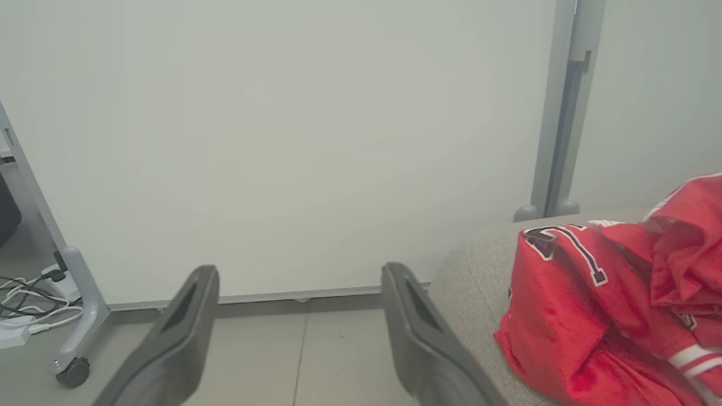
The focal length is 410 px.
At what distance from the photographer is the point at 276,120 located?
72.8 cm

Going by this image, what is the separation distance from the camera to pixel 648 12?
2.332 feet

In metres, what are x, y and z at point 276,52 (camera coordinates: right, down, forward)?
(-0.143, -0.250, 0.683)

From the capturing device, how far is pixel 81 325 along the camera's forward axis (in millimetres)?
803

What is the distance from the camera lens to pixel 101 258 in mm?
816

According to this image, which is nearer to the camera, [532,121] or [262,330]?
[532,121]

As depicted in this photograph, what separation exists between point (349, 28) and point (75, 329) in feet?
2.75

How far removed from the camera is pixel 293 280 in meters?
0.88

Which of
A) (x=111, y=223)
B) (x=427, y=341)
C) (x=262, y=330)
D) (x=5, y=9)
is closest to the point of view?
(x=427, y=341)

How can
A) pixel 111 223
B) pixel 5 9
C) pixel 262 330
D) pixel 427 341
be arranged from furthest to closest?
pixel 262 330, pixel 111 223, pixel 5 9, pixel 427 341

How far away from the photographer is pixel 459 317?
447 millimetres

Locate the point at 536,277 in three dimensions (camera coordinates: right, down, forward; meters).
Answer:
(0.127, 0.056, 0.316)

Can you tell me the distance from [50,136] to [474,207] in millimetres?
832

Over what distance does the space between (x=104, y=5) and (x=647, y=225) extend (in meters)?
0.77

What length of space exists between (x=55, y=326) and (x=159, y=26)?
2.710 ft

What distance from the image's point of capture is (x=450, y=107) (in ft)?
2.45

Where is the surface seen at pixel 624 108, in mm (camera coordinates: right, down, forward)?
(445, -158, 773)

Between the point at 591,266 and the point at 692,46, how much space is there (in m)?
0.63

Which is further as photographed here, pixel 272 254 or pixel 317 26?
pixel 272 254

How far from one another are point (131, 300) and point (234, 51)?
2.034 ft

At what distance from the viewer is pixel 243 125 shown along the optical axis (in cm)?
72.6

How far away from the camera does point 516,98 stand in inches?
29.53

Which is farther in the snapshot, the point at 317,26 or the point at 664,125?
the point at 664,125
